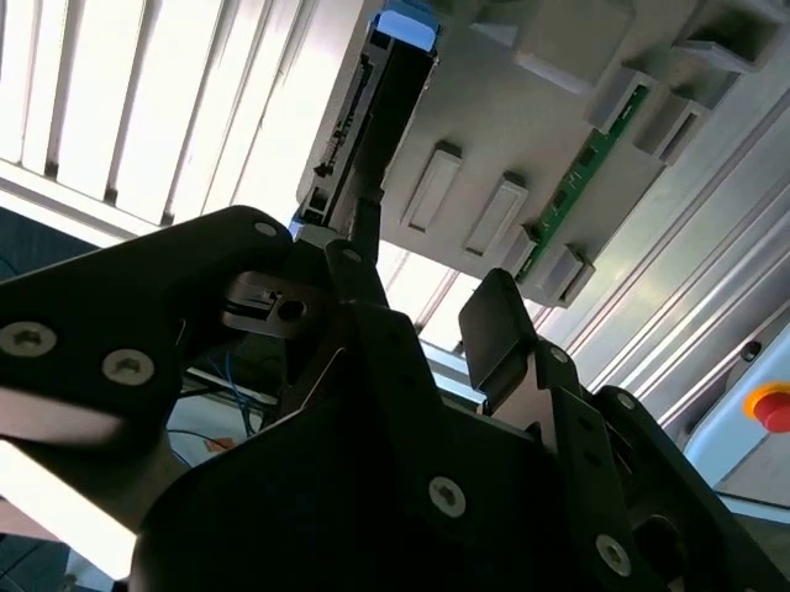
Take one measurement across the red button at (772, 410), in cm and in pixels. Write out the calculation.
Actual size ≈ 2.7 cm
Opposite edges: (772, 394), (772, 432)
Apparent size = 432 − 394 = 38 px
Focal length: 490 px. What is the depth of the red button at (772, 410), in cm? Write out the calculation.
Distance from the camera = focal length × actual size ÷ apparent size = 490 × 2.7 ÷ 38 = 34.8 cm
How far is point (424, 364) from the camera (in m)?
0.085
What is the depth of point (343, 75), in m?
0.288
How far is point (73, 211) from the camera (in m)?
0.344
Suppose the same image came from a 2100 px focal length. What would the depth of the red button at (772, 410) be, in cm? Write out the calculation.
Distance from the camera = focal length × actual size ÷ apparent size = 2100 × 2.7 ÷ 38 = 149.2 cm
